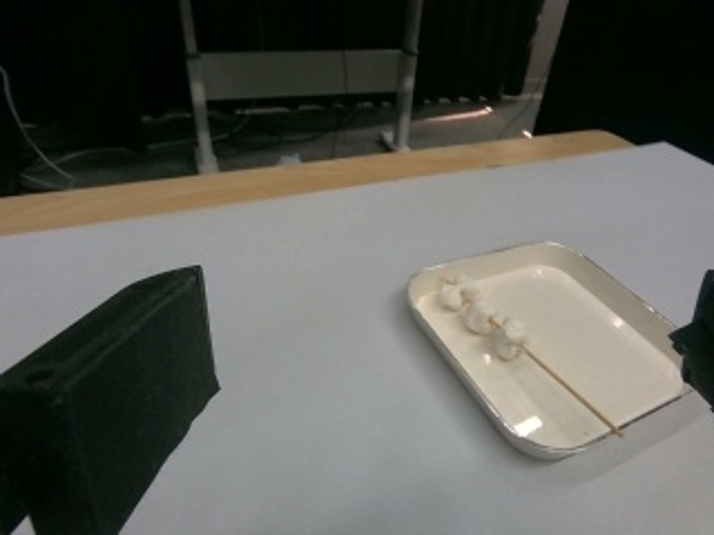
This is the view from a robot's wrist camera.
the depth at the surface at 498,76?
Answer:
About 2411 mm from the camera.
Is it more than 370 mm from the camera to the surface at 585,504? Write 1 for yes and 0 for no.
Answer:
0
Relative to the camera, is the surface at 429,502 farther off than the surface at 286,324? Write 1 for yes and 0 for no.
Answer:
0
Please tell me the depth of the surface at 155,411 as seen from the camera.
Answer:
It's 77 mm away.
